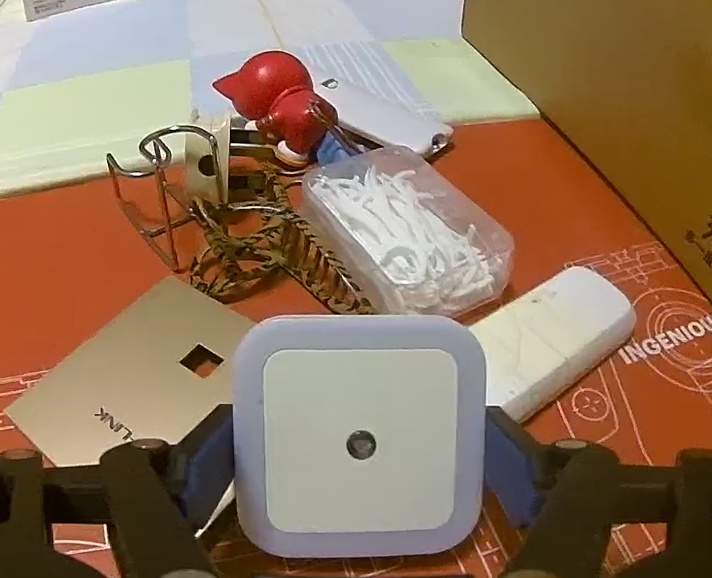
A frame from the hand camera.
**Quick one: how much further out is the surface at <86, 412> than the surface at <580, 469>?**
About 9.0 cm.

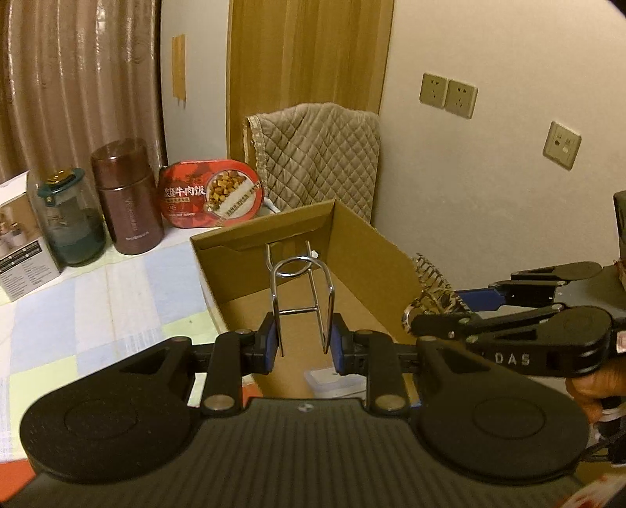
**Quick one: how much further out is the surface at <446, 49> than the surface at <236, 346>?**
About 48.7 cm.

